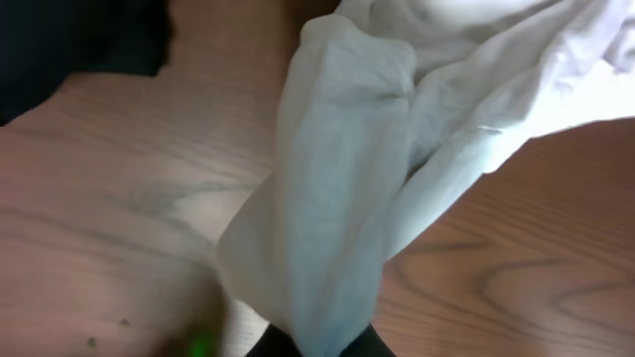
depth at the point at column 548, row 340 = 0.345 metres
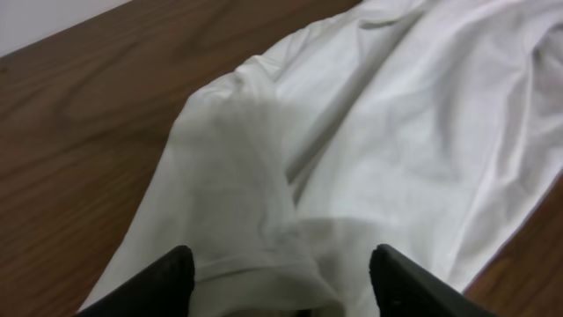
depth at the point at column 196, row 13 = 0.254 metres
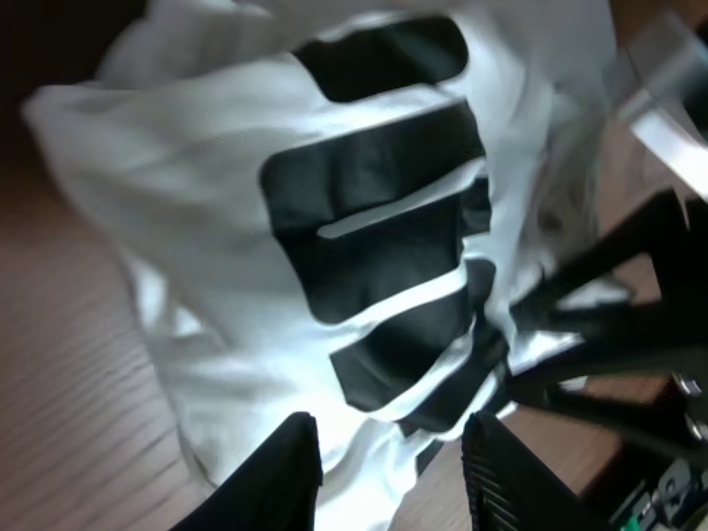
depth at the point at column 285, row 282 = 0.150 metres
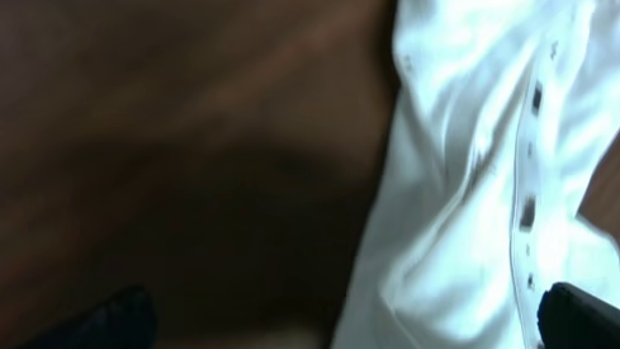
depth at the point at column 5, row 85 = 0.186 metres
